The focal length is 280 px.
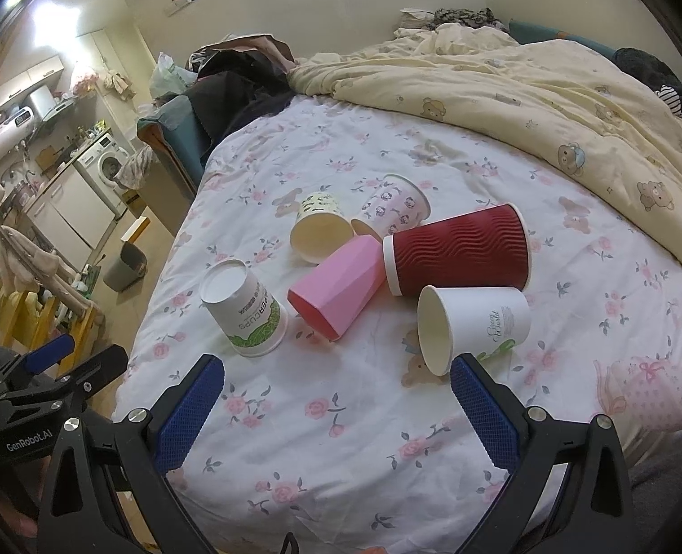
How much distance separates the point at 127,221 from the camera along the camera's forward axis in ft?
6.255

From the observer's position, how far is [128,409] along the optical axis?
220 millimetres

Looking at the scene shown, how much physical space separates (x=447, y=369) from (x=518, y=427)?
0.405 feet

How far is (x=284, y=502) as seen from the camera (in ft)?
0.522

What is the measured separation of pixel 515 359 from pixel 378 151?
0.411 meters

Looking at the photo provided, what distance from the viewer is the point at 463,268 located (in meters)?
0.215

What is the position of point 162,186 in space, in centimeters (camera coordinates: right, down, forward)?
(-60.9, -31.1, 77.0)

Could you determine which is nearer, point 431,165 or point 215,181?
point 431,165

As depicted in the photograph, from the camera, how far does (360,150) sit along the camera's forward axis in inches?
18.88

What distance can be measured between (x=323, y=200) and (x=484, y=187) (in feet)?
0.742

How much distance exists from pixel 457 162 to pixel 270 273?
326 millimetres

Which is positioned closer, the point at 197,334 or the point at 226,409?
the point at 226,409

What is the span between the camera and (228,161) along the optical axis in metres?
0.564

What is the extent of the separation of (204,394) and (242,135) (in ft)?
2.389

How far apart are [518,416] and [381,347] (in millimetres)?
186

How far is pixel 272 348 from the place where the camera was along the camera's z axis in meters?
0.272

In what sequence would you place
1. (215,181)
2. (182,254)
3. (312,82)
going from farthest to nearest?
(312,82), (215,181), (182,254)

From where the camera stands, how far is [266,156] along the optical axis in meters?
0.534

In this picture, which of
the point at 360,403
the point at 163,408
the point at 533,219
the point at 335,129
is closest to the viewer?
the point at 163,408

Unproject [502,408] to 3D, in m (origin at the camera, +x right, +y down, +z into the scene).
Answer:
(0.051, 0.041, 0.069)

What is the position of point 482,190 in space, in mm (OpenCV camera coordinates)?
(197, -120, 337)

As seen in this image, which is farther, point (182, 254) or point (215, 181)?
point (215, 181)

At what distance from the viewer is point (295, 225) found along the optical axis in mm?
290
